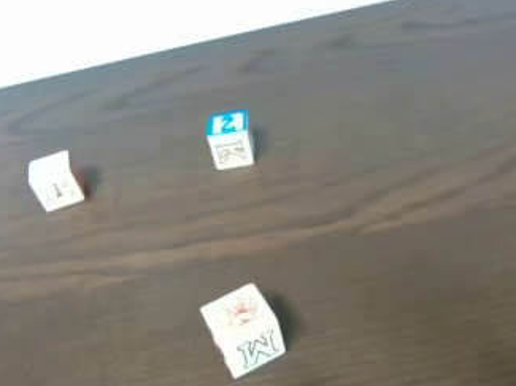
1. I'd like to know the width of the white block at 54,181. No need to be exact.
Around 0.03 m, I'd say.
